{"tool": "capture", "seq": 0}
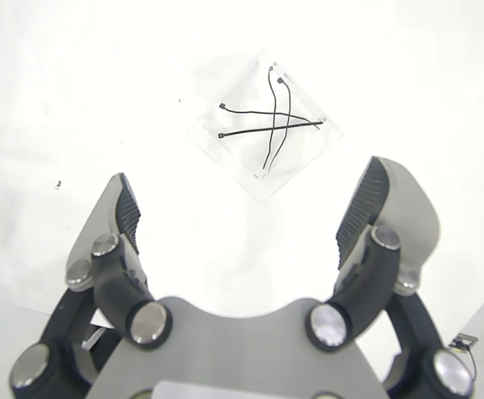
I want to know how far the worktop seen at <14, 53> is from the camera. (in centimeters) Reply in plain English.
Maybe 19.0 centimeters.
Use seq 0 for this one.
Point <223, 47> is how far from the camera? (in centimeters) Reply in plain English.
Looks like 18.0 centimeters.
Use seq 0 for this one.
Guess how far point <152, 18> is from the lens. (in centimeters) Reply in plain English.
Somewhere near 17.1 centimeters.
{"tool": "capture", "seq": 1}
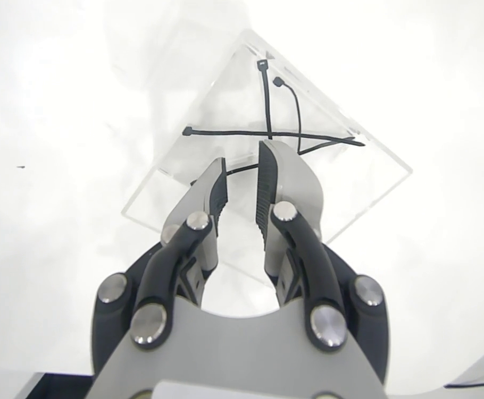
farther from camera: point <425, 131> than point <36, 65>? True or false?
true
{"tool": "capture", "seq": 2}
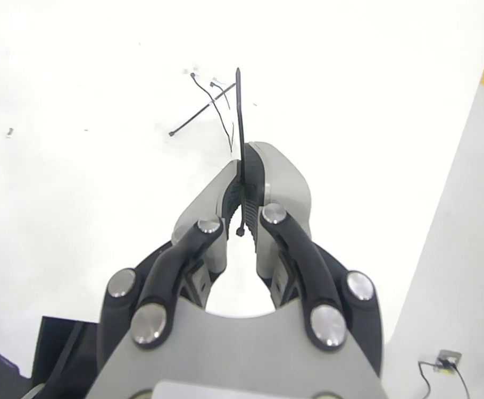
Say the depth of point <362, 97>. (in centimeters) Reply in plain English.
Roughly 26.4 centimeters from the viewpoint.
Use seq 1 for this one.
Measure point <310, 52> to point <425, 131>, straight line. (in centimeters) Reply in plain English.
Roughly 8.6 centimeters in a straight line.
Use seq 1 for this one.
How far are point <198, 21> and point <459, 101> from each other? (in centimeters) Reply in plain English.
My estimate is 14.7 centimeters.
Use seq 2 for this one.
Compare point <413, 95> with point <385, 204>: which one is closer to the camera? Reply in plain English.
The nearer one is point <413, 95>.
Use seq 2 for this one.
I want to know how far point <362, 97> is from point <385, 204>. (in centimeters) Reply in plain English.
Best guess: 14.1 centimeters.
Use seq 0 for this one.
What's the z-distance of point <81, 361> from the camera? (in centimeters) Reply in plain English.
7.5 centimeters.
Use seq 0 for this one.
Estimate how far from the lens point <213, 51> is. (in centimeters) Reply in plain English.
Roughly 18.2 centimeters.
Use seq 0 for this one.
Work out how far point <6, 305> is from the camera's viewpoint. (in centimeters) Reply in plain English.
Looks like 35.3 centimeters.
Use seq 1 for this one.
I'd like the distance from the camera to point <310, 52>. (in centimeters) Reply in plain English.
Roughly 10.6 centimeters from the viewpoint.
